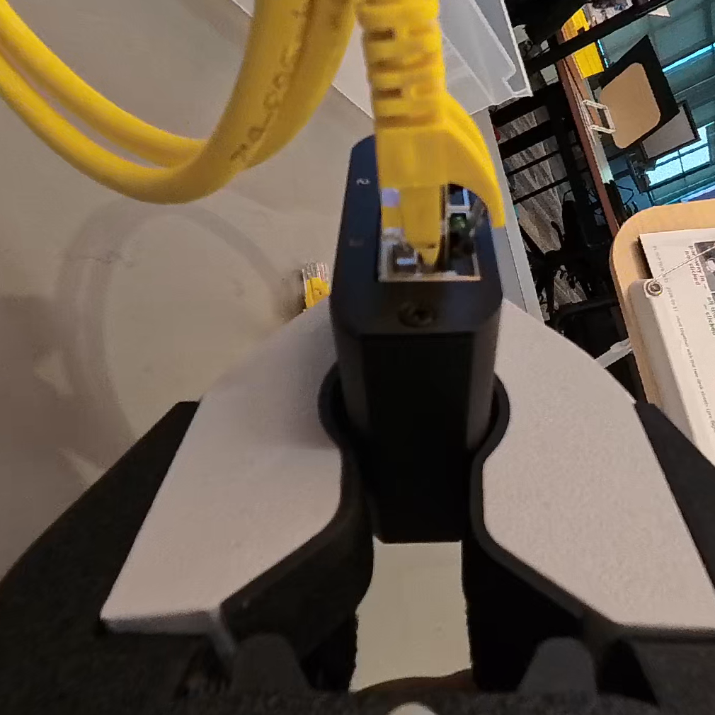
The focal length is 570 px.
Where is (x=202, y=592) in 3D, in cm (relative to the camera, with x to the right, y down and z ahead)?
(-1.7, 2.6, 6.7)

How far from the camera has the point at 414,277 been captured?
0.238 feet

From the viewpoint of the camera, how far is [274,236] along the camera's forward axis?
266 mm

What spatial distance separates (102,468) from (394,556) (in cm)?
14.8

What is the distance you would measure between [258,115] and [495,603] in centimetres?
6.9

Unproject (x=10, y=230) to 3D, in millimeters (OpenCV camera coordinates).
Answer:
(-93, -35, 168)

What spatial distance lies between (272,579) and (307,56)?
0.200ft

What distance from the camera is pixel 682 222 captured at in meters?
0.411

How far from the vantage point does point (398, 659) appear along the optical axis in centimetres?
24.8

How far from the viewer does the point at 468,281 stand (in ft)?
0.232

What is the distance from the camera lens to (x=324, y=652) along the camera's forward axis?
8.31 inches

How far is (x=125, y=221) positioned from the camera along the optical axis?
0.200 meters

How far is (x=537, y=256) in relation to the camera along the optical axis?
310.6 centimetres

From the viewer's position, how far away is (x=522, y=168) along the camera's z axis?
406.2 cm

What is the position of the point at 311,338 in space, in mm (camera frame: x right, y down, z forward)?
(-8, -4, 109)
